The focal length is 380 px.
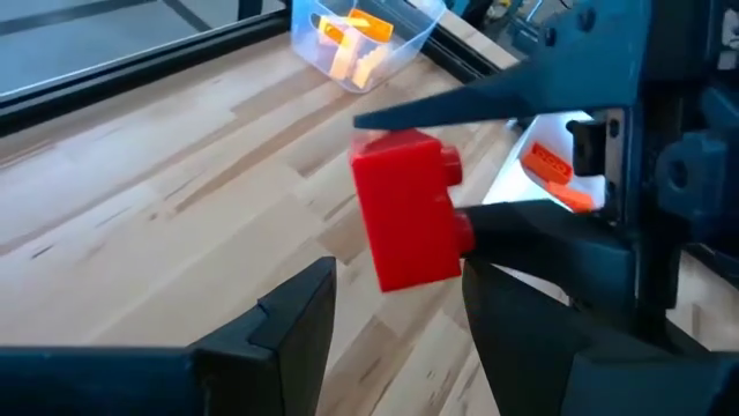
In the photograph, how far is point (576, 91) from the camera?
11.9cm

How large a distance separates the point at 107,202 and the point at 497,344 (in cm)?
32.6

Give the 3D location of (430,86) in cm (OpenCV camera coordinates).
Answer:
(8.5, -18.4, 54.7)

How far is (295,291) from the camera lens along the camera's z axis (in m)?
0.08

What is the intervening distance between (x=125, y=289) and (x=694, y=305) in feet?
2.07

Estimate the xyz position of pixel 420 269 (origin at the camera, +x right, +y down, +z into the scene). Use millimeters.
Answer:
(14, 16, 106)

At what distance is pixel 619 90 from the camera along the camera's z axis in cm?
11.3

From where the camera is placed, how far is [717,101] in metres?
0.11

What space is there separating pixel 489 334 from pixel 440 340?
0.847ft

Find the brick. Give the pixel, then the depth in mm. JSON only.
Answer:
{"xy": [407, 208], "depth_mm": 100}

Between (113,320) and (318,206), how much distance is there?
186 mm

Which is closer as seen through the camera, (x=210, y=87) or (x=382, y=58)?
(x=210, y=87)

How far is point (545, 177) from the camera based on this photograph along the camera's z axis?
50.7 centimetres

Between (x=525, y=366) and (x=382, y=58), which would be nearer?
(x=525, y=366)

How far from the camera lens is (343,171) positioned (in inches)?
15.80

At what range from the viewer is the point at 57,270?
0.862 feet

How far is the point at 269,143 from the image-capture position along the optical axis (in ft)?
1.27

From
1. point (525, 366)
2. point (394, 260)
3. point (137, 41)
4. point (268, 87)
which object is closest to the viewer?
point (525, 366)
